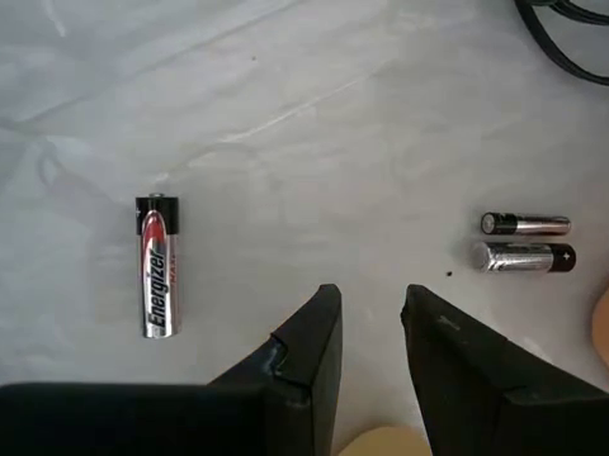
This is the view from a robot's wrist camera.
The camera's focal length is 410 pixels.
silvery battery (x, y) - (160, 265)
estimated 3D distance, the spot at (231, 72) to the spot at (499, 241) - 5.5 in
